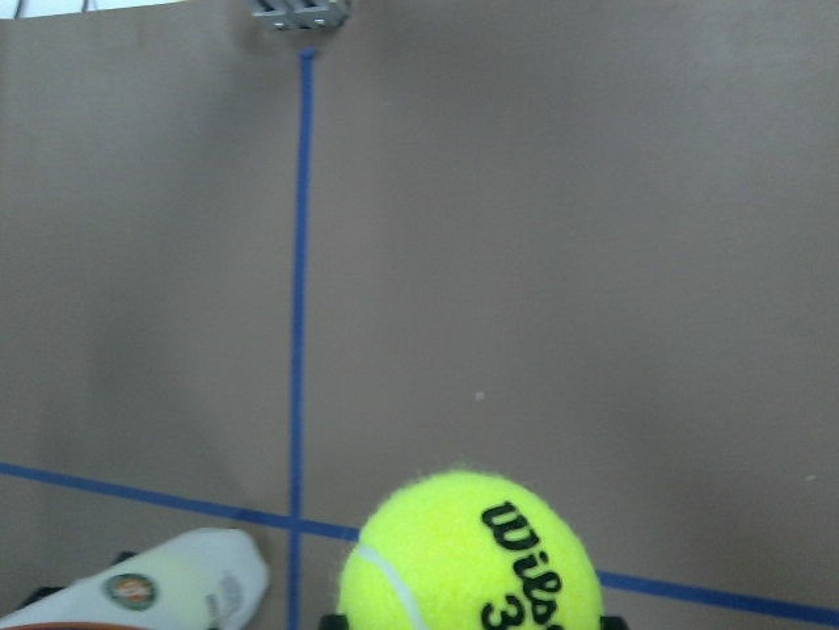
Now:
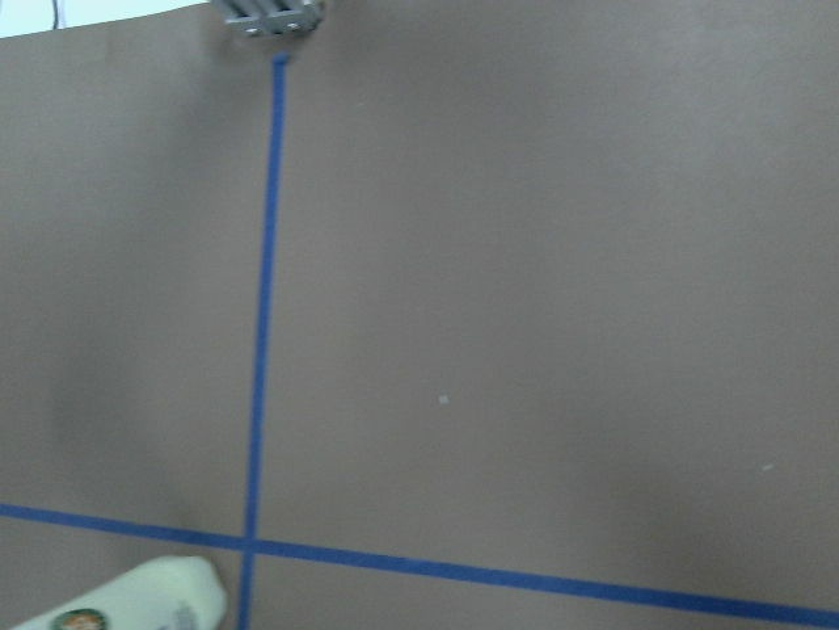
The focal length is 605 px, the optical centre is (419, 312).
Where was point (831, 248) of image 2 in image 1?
out of view
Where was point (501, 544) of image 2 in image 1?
out of view
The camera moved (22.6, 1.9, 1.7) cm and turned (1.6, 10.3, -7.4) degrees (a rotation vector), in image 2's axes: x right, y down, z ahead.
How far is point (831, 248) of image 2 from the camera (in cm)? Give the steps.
Same point in image 1: out of view, so can't triangulate
Depth ≈ 34.2 cm
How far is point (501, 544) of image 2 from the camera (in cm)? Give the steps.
Same point in image 1: out of view, so can't triangulate
Depth ≈ 35.2 cm
